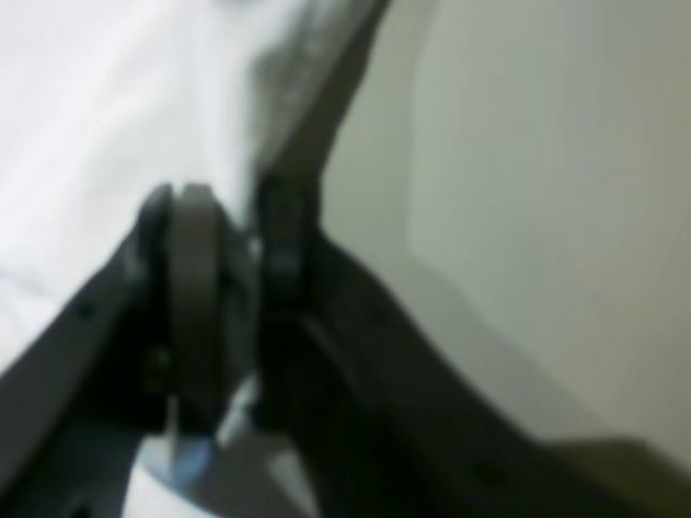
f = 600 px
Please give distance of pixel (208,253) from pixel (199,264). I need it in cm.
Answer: 0.2
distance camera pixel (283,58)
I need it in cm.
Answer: 10.6
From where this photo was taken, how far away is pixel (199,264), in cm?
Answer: 8.8
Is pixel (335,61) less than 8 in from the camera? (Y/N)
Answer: Y
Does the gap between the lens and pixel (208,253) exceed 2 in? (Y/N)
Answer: Y
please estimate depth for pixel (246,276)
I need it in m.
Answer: 0.094
